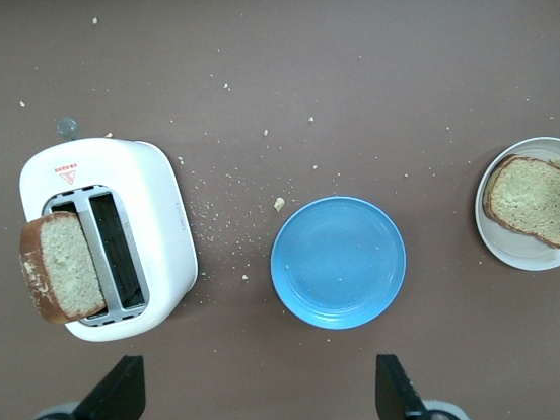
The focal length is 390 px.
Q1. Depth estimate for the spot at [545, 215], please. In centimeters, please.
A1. 56.8 cm

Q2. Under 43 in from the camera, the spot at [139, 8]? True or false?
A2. true

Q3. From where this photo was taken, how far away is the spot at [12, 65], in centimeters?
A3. 55.1 cm

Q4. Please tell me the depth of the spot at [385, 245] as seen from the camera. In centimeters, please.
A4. 57.9 cm

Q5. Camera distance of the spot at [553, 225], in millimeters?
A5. 569 mm

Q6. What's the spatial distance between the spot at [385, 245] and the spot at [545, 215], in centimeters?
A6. 24.0 cm

